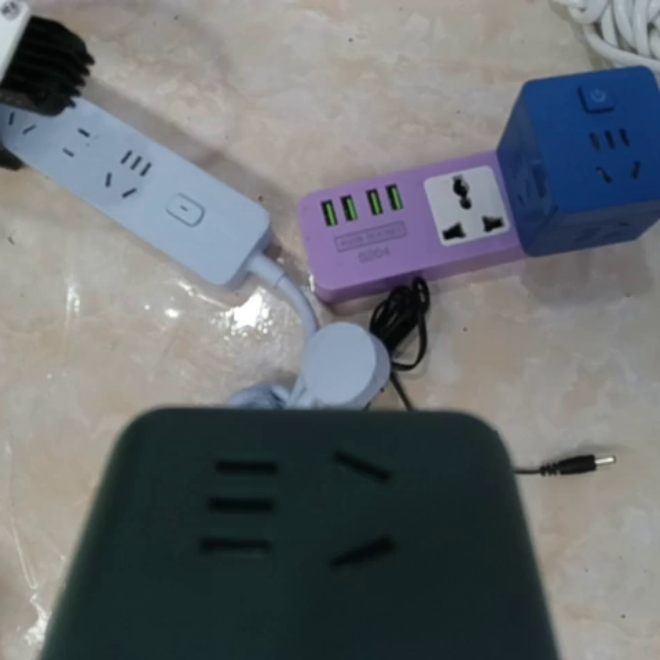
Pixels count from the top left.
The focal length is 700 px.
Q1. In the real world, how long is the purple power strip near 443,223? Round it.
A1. Approx. 10 cm

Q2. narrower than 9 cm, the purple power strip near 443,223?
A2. Yep

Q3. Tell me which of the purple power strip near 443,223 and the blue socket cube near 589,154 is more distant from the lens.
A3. The purple power strip

